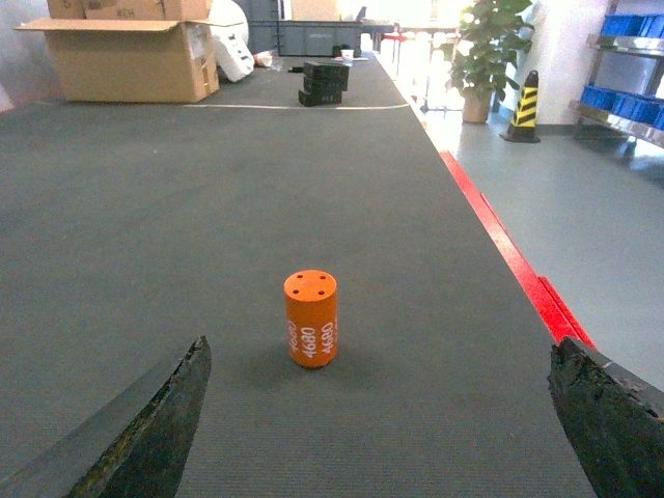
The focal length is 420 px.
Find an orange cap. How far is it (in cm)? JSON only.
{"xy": [309, 319], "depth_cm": 34.0}
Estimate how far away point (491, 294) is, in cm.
47.9
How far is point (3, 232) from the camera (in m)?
0.599
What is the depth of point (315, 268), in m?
0.521
